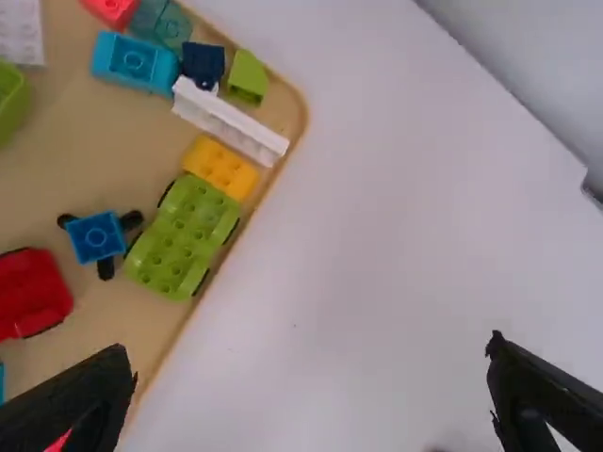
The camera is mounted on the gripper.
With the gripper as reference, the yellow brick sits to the left.
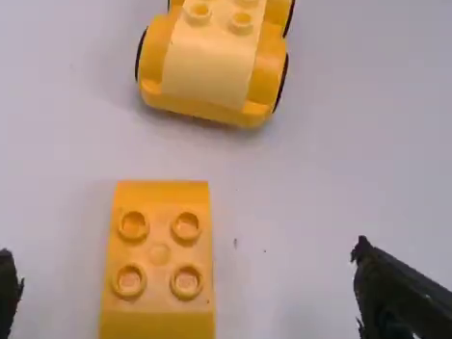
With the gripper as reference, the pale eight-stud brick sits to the right.
